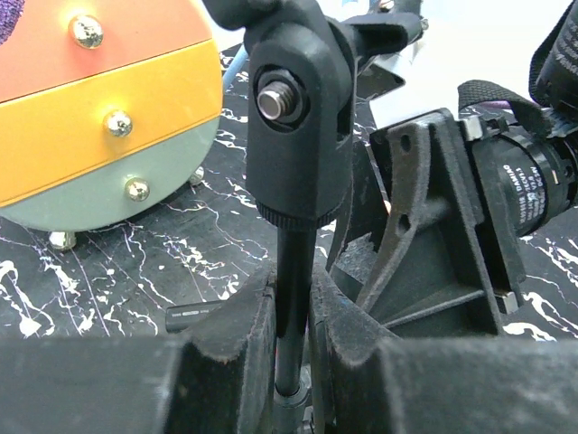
Input: Give me the depth of point x=217, y=294.
Output: 0.378 m from the camera.
Input: What distance separates point x=150, y=43 from the camera?
Output: Close to 0.314 m.
Input: Point x=152, y=103 or point x=291, y=200, farther from camera?
Output: The more distant is point x=152, y=103.
Input: What's the depth to point x=225, y=213?
Output: Roughly 0.446 m from the viewpoint.
Input: Find the distance between point x=4, y=208 and the camera.
Output: About 0.315 m from the camera.
Input: Looking at this photo, what's the depth of point x=74, y=255?
Output: I'd say 0.398 m.
Input: Could you work out the distance between point x=217, y=294 and point x=152, y=103?
Output: Roughly 0.184 m in a straight line.
Input: Based on this photo, what's the distance between point x=74, y=255 and point x=4, y=208?
Output: 0.096 m or so.
